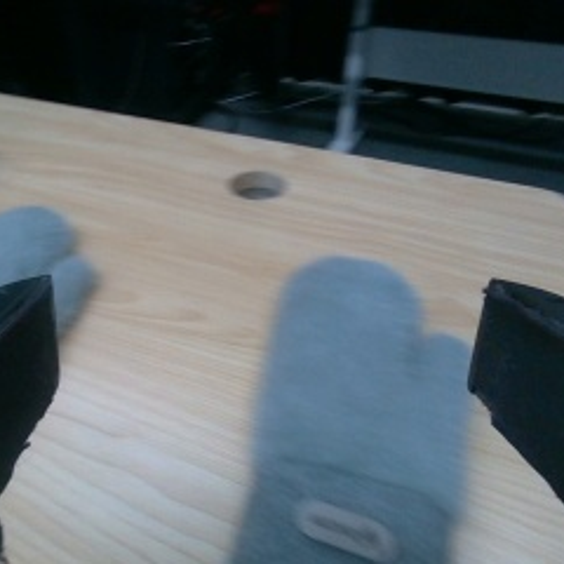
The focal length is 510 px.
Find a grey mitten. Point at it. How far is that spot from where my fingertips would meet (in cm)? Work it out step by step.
Where the fingertips would meet: pixel (252, 320), depth: about 11.2 cm
Grey mitten: pixel (365, 400), depth: about 24.3 cm
Ahead = object depth - fingertip depth = 24.3 - 11.2 = 13.1 cm
Right of the fingertips: about 6.4 cm
Down from the fingertips: about 4.8 cm
Straight-line distance = sqrt(ahead^2 + right^2 + down^2) = sqrt(13.1^2 + 6.4^2 + 4.8^2) = 15.3 cm
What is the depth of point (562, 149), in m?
1.645
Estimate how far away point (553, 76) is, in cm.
135.1
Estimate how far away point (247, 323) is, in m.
0.321
